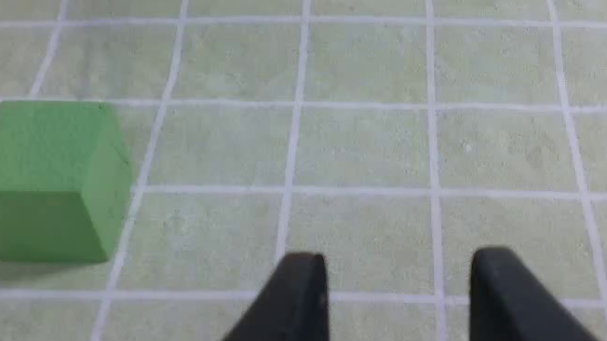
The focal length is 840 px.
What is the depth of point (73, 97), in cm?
30.8
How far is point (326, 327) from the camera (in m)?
0.109
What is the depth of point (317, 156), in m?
0.286
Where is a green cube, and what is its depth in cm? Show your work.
Location: (48, 178)
Endpoints: (45, 261), (49, 101)
Apparent size = sqrt((49 - 45)^2 + (261 - 101)^2) = 160 px
True size ≈ 4.7 cm
Distance from the camera = focal length * true size / apparent size = 840 * 4.7 / 160 = 24.7 cm
